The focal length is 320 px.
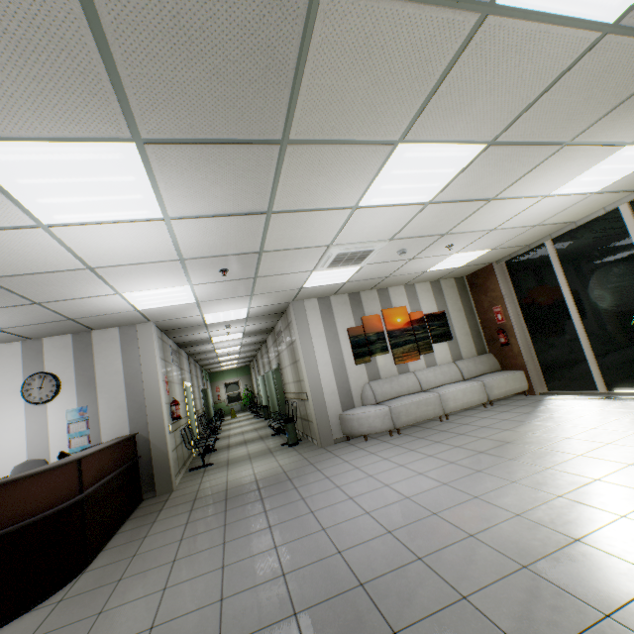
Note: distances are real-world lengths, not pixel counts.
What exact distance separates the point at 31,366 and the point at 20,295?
261 cm

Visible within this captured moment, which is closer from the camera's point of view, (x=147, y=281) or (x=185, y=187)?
(x=185, y=187)

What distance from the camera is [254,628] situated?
83.2 inches

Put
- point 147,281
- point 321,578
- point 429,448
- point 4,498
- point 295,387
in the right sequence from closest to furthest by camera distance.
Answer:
point 321,578
point 4,498
point 147,281
point 429,448
point 295,387

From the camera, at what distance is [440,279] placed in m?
8.62

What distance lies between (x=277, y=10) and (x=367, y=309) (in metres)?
6.60

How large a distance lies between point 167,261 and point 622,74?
4.67 m

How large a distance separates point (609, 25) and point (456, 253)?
14.7 ft

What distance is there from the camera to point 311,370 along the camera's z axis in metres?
7.12

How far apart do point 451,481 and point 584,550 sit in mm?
1598

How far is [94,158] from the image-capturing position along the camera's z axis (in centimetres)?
217

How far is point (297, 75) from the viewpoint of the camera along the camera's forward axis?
1.92 meters

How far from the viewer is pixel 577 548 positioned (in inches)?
86.4

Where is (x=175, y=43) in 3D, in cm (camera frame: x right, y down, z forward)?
(-71, -138, 159)

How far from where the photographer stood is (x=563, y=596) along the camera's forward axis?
1.84m

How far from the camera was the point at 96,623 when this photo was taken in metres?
2.53

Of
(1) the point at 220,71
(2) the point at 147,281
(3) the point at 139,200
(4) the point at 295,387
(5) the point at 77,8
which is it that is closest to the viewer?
(5) the point at 77,8

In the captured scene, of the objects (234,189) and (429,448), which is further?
(429,448)

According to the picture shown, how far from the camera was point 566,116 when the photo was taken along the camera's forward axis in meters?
2.84

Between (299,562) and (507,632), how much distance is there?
64.8 inches

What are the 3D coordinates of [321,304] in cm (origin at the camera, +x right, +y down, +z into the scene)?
(11, -30, 757)

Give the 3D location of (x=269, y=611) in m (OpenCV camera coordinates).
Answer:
(-0.33, 2.08, 2.24)

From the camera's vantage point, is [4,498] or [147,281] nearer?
[4,498]
